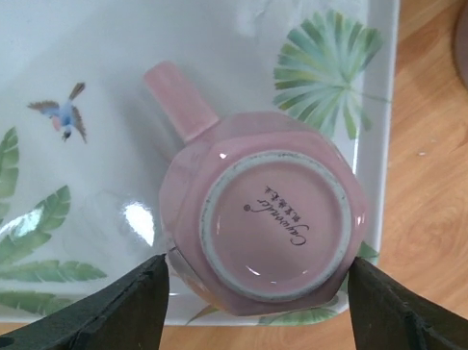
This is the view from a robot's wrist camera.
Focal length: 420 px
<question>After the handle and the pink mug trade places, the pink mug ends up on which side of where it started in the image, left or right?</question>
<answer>left</answer>
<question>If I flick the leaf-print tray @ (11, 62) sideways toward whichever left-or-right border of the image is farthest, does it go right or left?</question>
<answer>right</answer>
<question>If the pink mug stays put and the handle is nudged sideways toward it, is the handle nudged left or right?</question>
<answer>right</answer>
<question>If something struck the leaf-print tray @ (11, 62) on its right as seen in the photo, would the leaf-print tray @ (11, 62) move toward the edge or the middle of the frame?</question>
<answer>the edge</answer>
